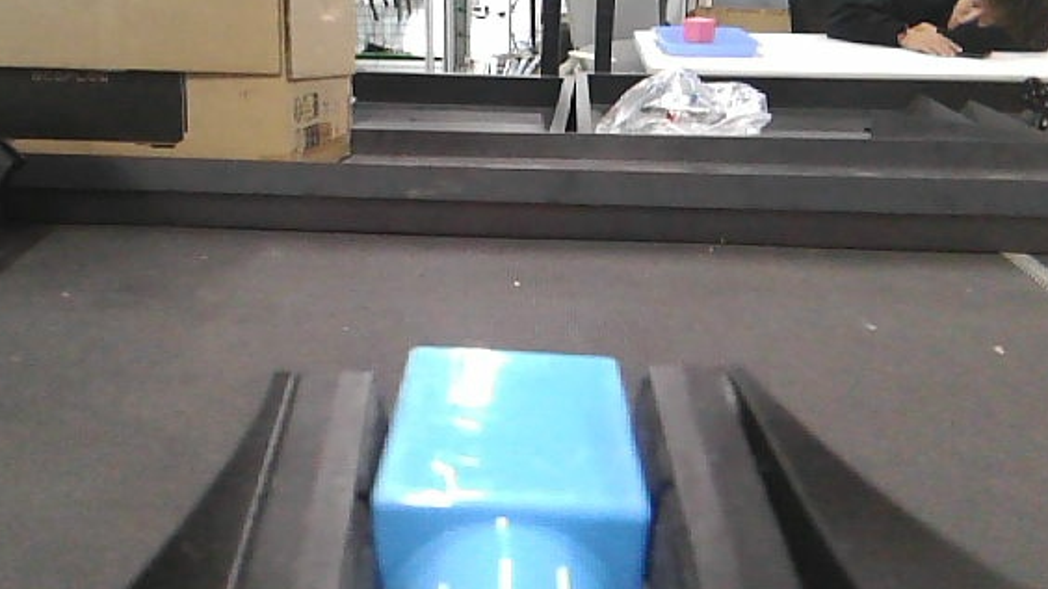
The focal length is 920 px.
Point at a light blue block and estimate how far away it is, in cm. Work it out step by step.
Pixel: (508, 459)
Edges: (374, 504), (651, 504)
Apparent span = 651 - 374 = 277 px
Physical span ≈ 2.6 cm
Depth = focal length · physical span / apparent span = 920 · 2.6 / 277 = 8.6 cm
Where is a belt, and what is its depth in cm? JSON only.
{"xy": [134, 329], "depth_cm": 74.7}
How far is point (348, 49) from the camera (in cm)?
113.2
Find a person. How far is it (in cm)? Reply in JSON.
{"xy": [954, 6], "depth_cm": 226.7}
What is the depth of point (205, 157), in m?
0.96
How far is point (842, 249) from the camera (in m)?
0.91
